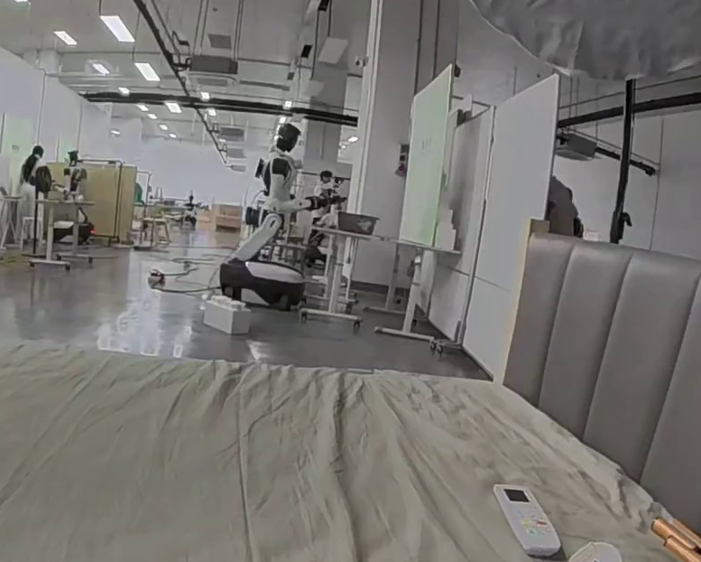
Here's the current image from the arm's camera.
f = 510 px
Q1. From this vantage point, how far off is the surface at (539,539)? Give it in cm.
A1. I'd estimate 49.7 centimetres.

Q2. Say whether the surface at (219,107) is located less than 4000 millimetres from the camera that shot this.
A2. No.

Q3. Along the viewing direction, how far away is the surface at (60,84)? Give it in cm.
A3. Maybe 631.1 centimetres.

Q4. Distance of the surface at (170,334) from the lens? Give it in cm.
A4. About 303.0 centimetres from the camera.

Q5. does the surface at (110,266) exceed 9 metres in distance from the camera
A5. No.

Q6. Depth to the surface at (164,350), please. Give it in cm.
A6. Roughly 269.9 centimetres.

